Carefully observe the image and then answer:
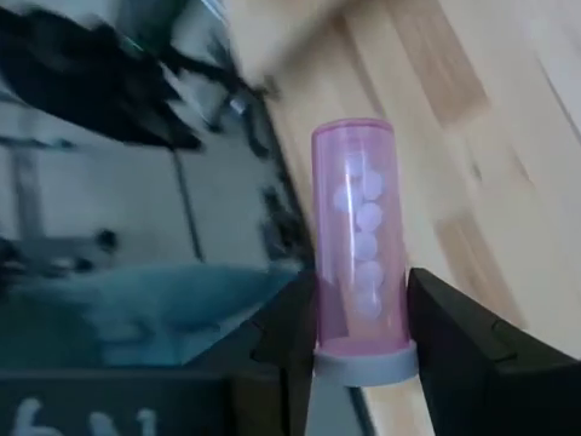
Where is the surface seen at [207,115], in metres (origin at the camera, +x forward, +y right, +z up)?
(1.985, -0.405, 0.507)

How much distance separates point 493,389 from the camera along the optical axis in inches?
2.26

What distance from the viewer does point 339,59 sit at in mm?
421

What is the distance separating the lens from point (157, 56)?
2.397ft

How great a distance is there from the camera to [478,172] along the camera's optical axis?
1.034 ft

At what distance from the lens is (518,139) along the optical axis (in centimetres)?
29.3

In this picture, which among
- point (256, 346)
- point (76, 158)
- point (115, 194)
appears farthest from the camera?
point (76, 158)

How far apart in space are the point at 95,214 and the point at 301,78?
10.332ft

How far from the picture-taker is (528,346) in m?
0.060

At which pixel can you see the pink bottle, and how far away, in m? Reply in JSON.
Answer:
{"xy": [352, 242], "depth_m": 0.092}

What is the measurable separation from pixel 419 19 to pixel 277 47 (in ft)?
0.499

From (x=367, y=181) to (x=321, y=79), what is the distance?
1.225 feet

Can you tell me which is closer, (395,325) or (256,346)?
(256,346)

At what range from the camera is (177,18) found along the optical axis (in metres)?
0.659

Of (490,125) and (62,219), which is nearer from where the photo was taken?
(490,125)

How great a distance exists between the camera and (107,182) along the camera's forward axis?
3.088 metres

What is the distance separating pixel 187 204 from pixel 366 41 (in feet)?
6.497

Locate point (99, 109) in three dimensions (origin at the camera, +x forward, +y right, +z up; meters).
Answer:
(1.430, -0.665, 0.381)
